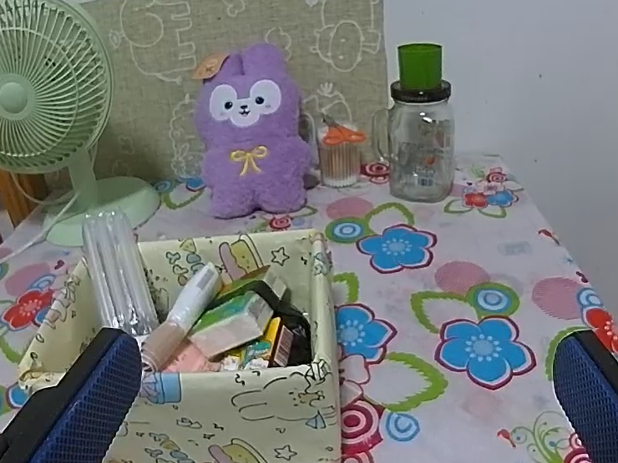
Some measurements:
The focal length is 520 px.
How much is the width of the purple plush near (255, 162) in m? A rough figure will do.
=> about 0.12 metres
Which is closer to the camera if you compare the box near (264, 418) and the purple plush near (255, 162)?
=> the box
